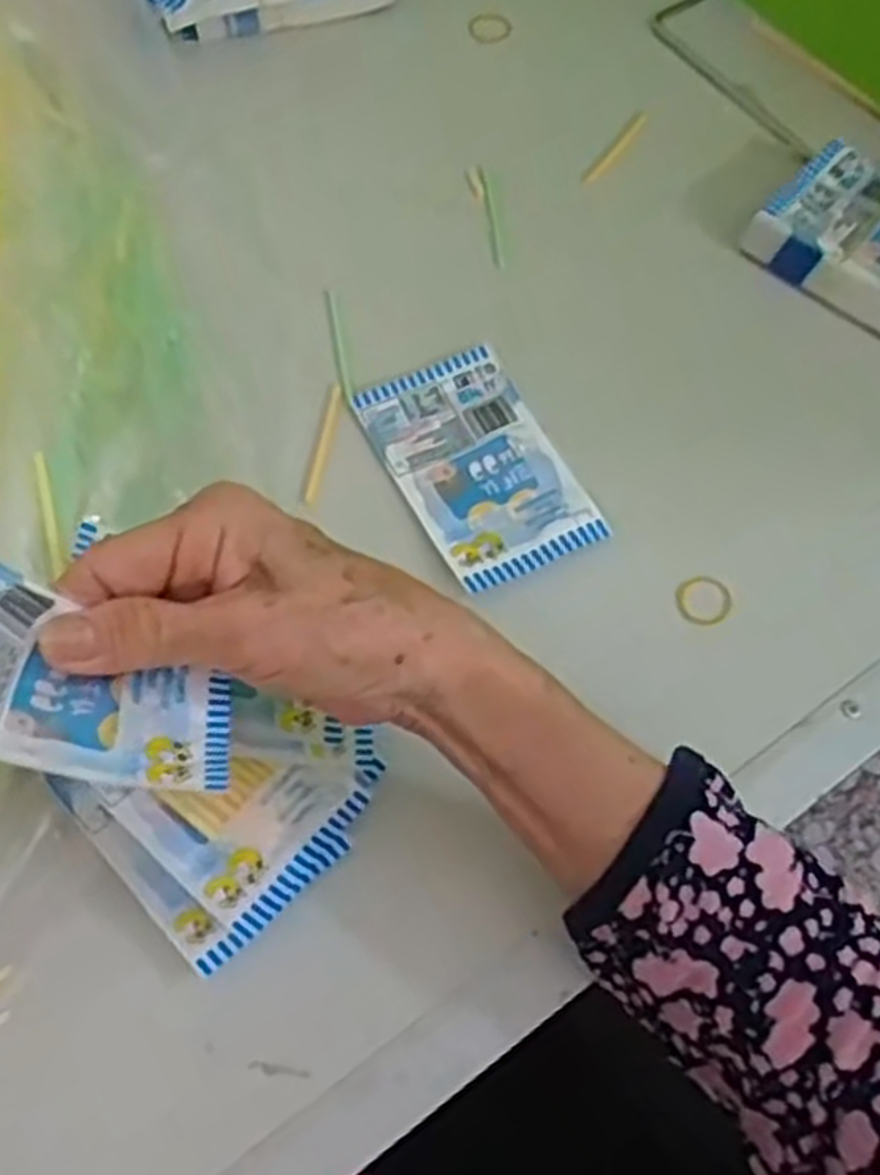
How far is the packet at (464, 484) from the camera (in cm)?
45.6
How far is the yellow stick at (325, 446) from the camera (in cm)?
46.2
